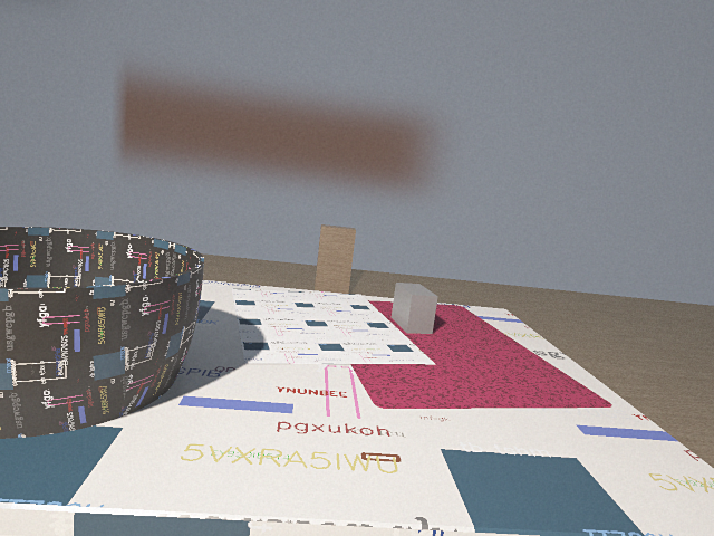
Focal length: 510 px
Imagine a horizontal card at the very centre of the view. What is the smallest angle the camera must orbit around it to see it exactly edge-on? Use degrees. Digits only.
11

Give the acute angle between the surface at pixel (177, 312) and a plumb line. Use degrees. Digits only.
4

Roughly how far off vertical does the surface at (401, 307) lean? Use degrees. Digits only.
0

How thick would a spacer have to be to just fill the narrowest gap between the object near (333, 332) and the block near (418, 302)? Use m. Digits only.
0.007

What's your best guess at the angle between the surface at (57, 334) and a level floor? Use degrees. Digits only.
87

